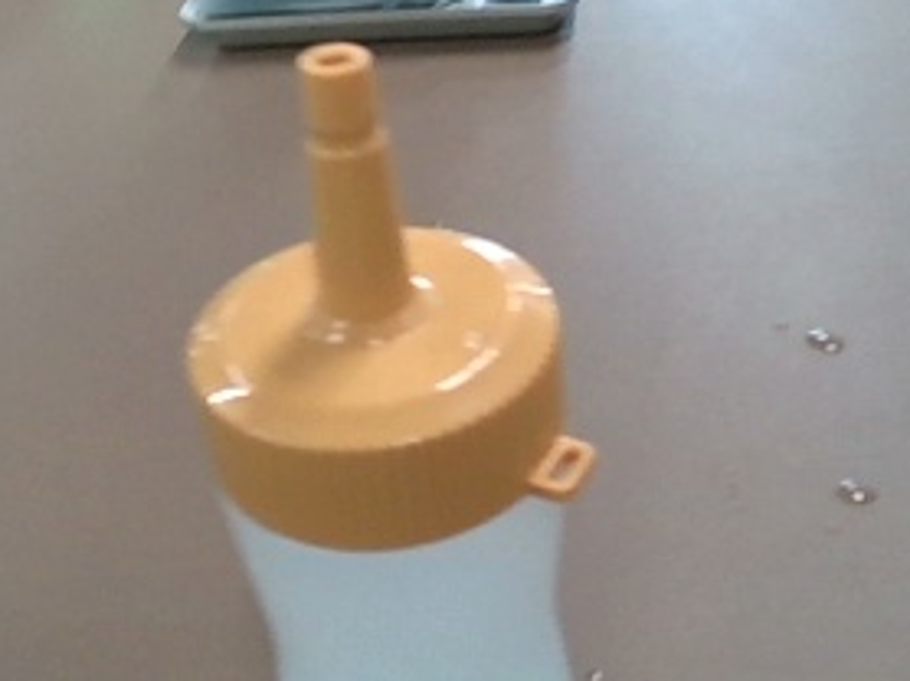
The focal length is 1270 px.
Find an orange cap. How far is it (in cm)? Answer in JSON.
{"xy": [374, 374], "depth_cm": 16.6}
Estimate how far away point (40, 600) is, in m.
0.358
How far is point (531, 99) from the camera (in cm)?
56.9
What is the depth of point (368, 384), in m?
0.164
